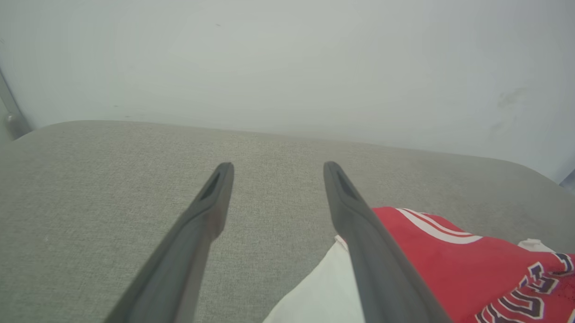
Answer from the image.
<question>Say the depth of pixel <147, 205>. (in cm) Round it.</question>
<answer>26</answer>
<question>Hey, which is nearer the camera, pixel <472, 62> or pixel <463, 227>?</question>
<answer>pixel <463, 227></answer>
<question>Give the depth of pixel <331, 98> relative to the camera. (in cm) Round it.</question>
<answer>60</answer>
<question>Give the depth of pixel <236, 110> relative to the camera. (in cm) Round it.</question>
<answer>61</answer>
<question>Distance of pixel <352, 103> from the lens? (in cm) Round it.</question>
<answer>62</answer>
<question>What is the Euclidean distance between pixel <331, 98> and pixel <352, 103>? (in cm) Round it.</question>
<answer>6</answer>
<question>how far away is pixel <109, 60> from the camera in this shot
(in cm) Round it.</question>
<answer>51</answer>
